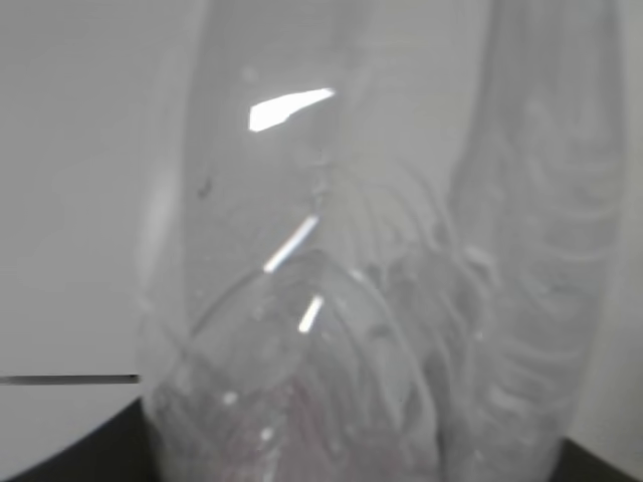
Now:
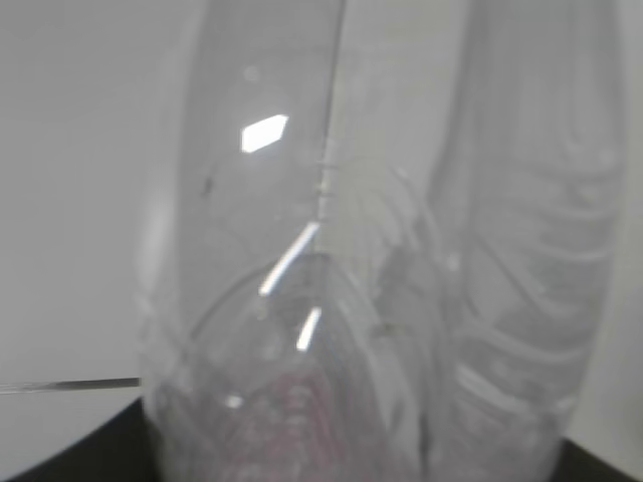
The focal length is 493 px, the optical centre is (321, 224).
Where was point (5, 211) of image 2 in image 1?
out of view
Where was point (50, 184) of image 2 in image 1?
[19, 173]
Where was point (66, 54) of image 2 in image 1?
[45, 42]
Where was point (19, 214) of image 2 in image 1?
out of view
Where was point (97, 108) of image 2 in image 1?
[73, 100]
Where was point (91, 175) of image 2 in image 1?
[63, 167]
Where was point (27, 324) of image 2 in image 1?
out of view
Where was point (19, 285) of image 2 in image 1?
out of view
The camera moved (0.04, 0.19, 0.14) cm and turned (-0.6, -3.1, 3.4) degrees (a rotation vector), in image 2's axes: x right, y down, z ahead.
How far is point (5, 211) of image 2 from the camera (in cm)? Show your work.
Same point in image 1: out of view, so can't triangulate
Estimated depth ~ 35.9 cm
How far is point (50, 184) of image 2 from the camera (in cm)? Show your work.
Same point in image 1: (19, 173)
Lens distortion: small
Corrected for the turn = (19, 173) rotated by (0.6, 3.1, -3.4) degrees = (52, 186)
Shift in x = 52 - 50 = 2 px, too small to triangulate
Estimated depth ~ 36.8 cm
